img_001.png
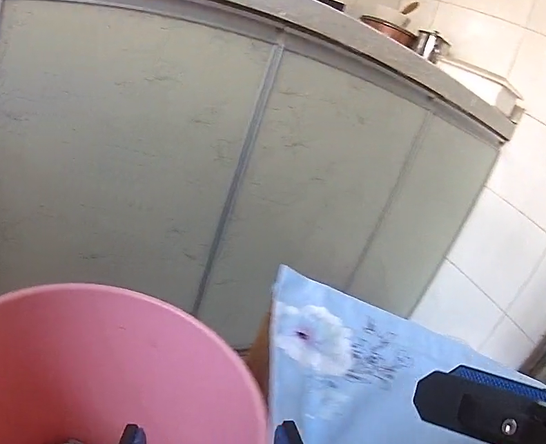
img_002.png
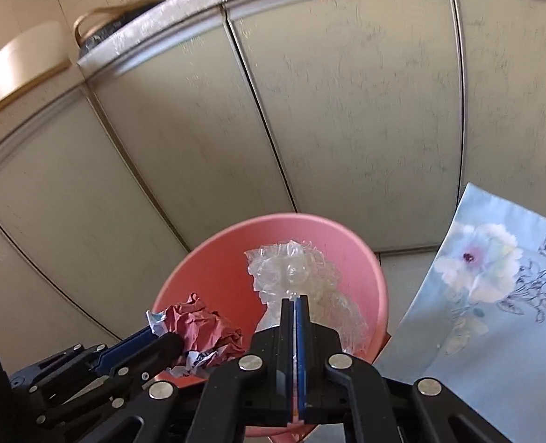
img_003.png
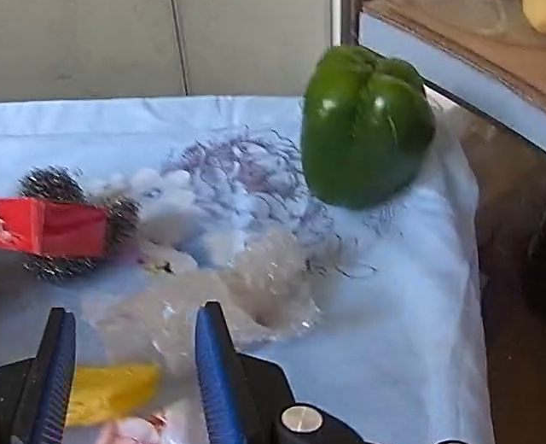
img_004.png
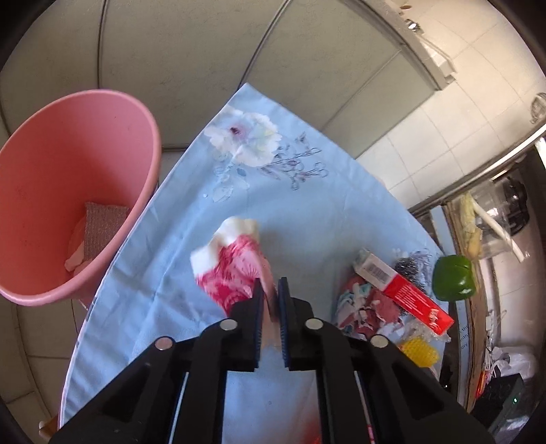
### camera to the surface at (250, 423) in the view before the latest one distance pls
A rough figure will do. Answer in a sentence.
The surface at (250, 423) in the view before the latest one has a depth from the camera of 8 cm.

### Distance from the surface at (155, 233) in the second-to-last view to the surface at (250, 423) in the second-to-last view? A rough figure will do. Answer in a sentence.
Measured in 3D, the distance from the surface at (250, 423) in the second-to-last view to the surface at (155, 233) in the second-to-last view is 23 cm.

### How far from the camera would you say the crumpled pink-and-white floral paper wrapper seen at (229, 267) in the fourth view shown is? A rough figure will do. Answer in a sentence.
From the lens, the crumpled pink-and-white floral paper wrapper seen at (229, 267) in the fourth view shown is about 12 cm away.

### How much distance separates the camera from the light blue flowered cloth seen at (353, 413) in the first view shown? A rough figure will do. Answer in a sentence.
The light blue flowered cloth seen at (353, 413) in the first view shown has a depth from the camera of 29 cm.

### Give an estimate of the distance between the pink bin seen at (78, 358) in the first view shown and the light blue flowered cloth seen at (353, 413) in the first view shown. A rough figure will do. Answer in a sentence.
From the pink bin seen at (78, 358) in the first view shown to the light blue flowered cloth seen at (353, 413) in the first view shown it is 23 cm.

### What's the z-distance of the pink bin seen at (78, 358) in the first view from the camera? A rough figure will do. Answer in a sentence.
The pink bin seen at (78, 358) in the first view lies at roughly 31 cm from the camera.

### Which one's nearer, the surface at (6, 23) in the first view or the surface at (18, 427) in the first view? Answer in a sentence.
Checking the surface at (6, 23) in the first view against the surface at (18, 427) in the first view, the one with less depth is the surface at (18, 427) in the first view.

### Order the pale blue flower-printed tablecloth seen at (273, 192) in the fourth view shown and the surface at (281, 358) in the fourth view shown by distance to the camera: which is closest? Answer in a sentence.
Looking at the pale blue flower-printed tablecloth seen at (273, 192) in the fourth view shown and the surface at (281, 358) in the fourth view shown, the camera sits closer to the surface at (281, 358) in the fourth view shown.

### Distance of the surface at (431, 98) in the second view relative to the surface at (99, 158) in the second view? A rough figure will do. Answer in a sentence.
The estimated distance from the surface at (431, 98) in the second view to the surface at (99, 158) in the second view is 72 cm.

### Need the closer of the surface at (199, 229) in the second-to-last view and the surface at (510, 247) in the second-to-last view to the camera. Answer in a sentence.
Of the surface at (199, 229) in the second-to-last view and the surface at (510, 247) in the second-to-last view, nearest the camera position is the surface at (199, 229) in the second-to-last view.

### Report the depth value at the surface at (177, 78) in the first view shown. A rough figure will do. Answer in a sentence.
The surface at (177, 78) in the first view shown is at a depth of 56 cm.

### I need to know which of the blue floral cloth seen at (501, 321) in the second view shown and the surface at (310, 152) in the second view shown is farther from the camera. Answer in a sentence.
Comparing the surface at (310, 152) in the second view shown and the blue floral cloth seen at (501, 321) in the second view shown, the more distant object is the surface at (310, 152) in the second view shown.

